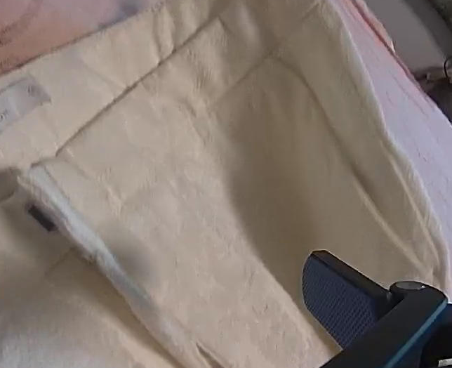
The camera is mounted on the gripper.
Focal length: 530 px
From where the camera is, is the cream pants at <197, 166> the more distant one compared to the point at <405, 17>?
No.
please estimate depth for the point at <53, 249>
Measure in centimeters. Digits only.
18.7
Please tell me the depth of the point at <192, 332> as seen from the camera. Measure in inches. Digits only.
8.5
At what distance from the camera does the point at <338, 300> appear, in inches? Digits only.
4.9
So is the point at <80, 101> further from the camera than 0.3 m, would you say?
No.
